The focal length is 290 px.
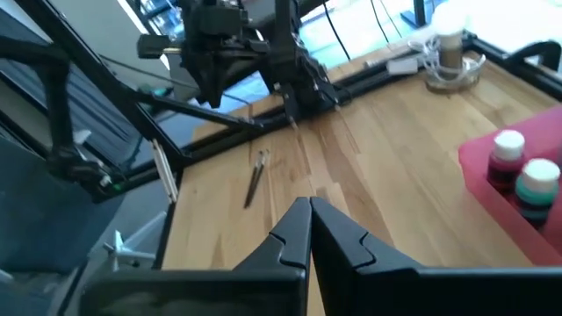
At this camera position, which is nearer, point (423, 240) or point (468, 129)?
point (423, 240)

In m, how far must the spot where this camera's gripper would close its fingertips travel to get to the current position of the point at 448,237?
0.334

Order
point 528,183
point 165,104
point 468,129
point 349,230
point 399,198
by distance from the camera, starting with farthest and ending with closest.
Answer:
point 165,104, point 468,129, point 399,198, point 528,183, point 349,230

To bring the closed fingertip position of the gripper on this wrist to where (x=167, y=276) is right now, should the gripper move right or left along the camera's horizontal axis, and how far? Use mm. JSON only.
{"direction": "left", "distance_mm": 25}

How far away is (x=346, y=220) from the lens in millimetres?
81

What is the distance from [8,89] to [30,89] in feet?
0.390

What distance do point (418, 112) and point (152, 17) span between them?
346.9 centimetres

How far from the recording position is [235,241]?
49.7 cm

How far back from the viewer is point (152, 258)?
5.127ft

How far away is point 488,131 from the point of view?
450mm

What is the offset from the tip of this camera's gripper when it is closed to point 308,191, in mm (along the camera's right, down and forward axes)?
(29, 43, 403)

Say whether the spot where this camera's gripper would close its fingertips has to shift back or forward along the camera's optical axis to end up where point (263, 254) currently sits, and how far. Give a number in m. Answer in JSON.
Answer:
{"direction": "back", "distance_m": 0.047}

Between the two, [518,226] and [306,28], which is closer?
[518,226]

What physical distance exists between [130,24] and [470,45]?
3395mm

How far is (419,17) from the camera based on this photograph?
93.54 inches

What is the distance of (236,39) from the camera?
41.1 cm

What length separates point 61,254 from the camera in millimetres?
1186

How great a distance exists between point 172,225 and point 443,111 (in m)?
0.578

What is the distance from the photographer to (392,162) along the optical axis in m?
0.482

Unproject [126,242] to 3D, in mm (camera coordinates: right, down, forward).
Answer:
(-968, 516, 1707)

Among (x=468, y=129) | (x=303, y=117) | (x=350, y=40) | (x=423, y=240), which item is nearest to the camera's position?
(x=423, y=240)

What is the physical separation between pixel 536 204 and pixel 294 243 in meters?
0.341

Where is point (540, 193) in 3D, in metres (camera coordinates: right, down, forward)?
(0.254, 0.036, 0.281)

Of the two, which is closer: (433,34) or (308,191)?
(308,191)

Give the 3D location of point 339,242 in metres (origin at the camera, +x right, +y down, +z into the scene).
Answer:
(0.013, 0.020, 0.068)

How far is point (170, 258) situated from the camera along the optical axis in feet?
1.735

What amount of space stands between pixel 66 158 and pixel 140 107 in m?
0.256
